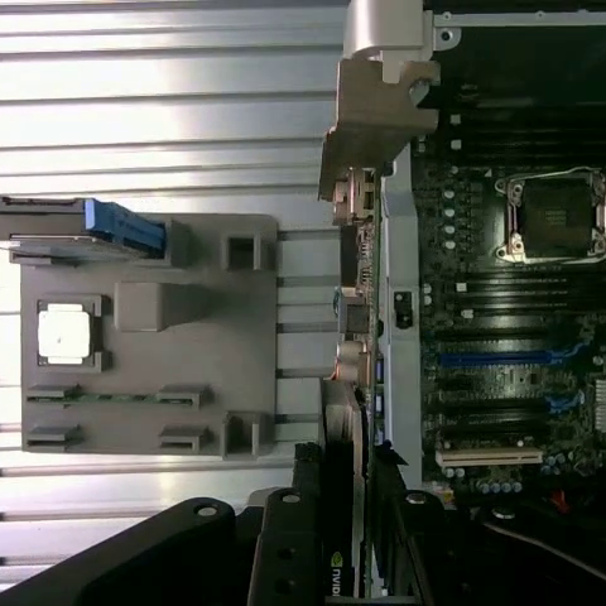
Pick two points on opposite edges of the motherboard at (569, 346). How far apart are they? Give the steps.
Actual size ≈ 30.8 cm
Edges: (569, 109), (569, 476)
Size in pixels = 476 - 109 = 367 px
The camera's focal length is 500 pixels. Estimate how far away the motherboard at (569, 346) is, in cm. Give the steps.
Depth = focal length · actual size / size in pixels = 500 · 30.8 / 367 = 42.0 cm
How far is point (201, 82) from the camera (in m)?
0.427
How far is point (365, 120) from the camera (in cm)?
10.9
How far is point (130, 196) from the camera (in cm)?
42.9
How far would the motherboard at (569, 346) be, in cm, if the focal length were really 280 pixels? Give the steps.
Depth = focal length · actual size / size in pixels = 280 · 30.8 / 367 = 23.5 cm
